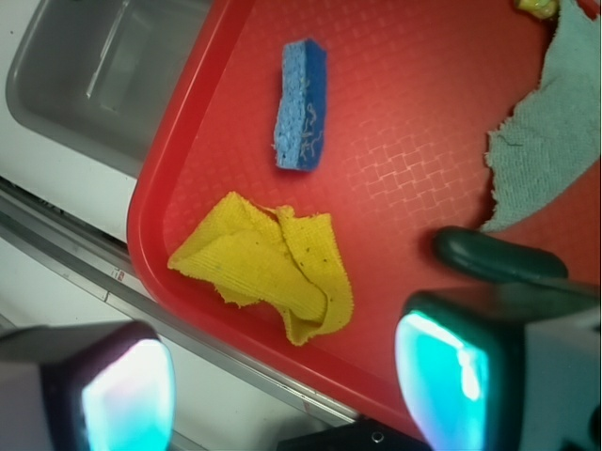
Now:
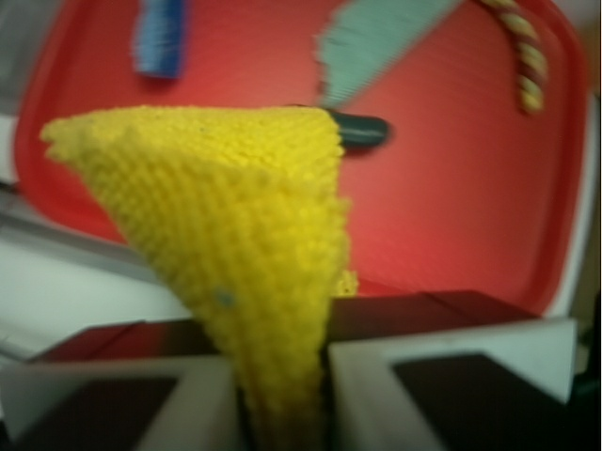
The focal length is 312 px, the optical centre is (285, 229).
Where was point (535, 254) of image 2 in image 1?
out of view
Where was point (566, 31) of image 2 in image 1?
out of view
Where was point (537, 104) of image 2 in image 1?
out of view
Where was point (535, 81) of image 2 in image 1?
out of view
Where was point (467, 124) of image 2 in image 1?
out of view
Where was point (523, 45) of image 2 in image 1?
out of view
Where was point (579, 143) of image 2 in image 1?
out of view
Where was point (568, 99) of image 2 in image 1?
out of view
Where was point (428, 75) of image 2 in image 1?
out of view
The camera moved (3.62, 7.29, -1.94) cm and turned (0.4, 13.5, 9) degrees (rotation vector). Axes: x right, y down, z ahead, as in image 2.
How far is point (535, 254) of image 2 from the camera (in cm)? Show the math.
Match in image 1: out of view, so can't triangulate
Estimated depth ~ 23.0 cm
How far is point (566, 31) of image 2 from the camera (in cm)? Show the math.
Match in image 1: out of view, so can't triangulate
Estimated depth ~ 22.9 cm
